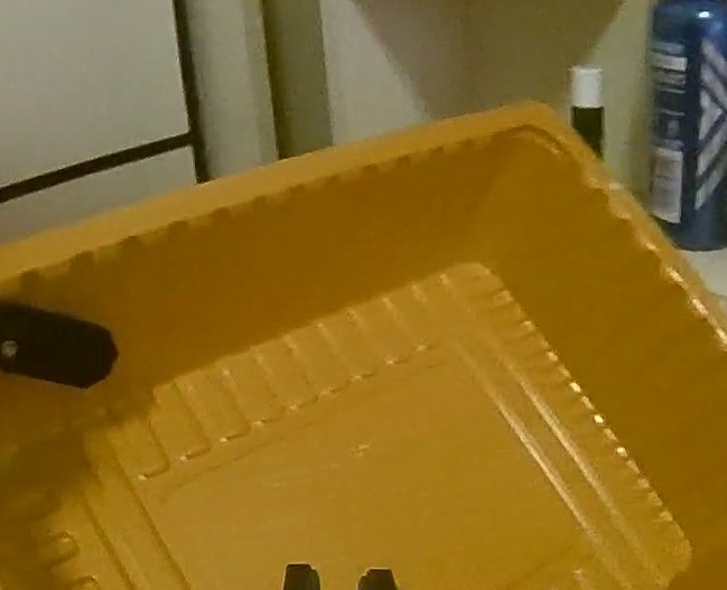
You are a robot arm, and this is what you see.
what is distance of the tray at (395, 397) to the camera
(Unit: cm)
Approximately 30.2 cm

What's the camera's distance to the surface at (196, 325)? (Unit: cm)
Approximately 26.9 cm

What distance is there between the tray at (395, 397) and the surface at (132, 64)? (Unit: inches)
Approximately 15.2 in

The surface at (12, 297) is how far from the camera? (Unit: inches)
Approximately 8.4 in

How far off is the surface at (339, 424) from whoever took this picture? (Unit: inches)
Approximately 11.3 in

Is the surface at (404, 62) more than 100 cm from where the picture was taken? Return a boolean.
False

